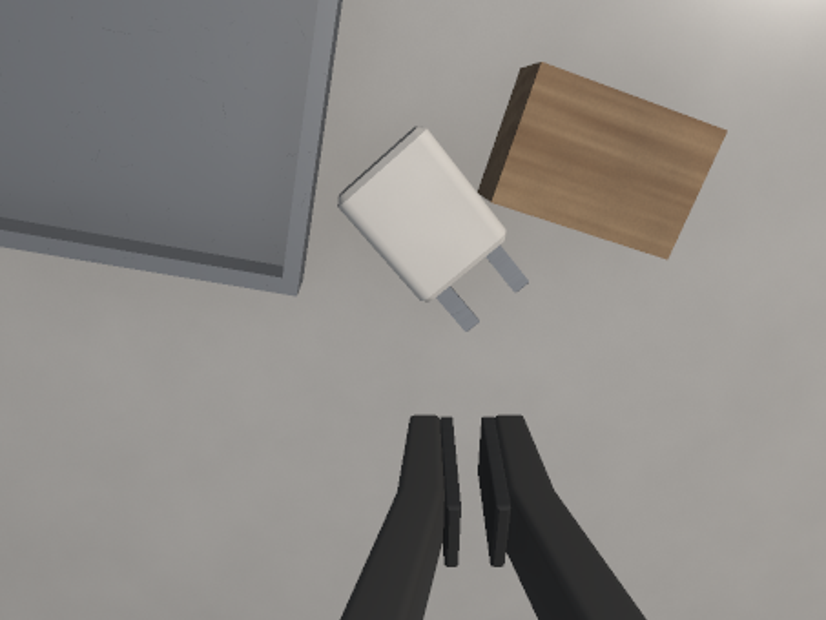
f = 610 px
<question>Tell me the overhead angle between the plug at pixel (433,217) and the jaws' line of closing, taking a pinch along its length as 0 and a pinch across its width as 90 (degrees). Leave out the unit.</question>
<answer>50</answer>
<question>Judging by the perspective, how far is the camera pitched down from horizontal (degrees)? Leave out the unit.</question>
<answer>72</answer>
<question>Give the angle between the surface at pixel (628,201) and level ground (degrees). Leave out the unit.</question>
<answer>0</answer>
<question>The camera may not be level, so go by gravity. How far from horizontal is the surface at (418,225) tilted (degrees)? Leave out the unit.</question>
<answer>0</answer>
